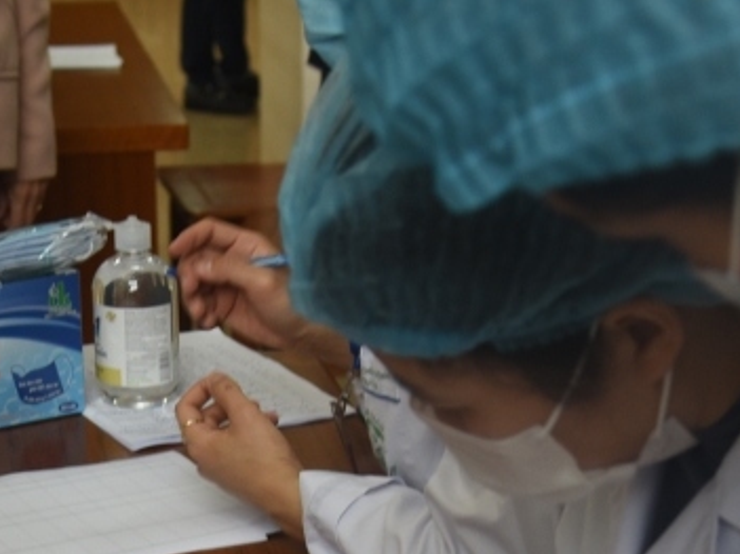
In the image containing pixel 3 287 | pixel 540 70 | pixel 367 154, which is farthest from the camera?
pixel 3 287

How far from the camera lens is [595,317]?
97 centimetres

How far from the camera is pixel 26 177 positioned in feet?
8.31

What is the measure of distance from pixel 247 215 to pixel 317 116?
253cm

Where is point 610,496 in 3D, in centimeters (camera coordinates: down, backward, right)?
(14, -118, 16)

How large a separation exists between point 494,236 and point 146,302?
0.99m

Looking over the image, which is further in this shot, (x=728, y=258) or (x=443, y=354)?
(x=443, y=354)

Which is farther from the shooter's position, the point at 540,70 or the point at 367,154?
the point at 367,154

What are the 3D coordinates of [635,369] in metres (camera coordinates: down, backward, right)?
(0.05, -1.04, 0.15)

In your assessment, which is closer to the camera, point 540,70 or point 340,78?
point 540,70

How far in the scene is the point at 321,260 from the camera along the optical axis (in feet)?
3.30

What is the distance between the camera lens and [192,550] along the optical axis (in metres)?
1.56

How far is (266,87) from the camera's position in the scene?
5.54 m

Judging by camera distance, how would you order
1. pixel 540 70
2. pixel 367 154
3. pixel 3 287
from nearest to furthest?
1. pixel 540 70
2. pixel 367 154
3. pixel 3 287

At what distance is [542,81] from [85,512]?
109 centimetres

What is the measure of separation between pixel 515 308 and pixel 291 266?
0.19 metres

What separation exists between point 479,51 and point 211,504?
1071 millimetres

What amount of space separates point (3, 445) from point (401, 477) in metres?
0.45

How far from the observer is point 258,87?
25.4 feet

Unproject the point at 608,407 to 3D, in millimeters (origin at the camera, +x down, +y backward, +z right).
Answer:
(76, -1048, 137)

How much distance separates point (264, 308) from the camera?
190cm

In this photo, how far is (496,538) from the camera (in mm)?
1417

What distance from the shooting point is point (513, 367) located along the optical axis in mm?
1040
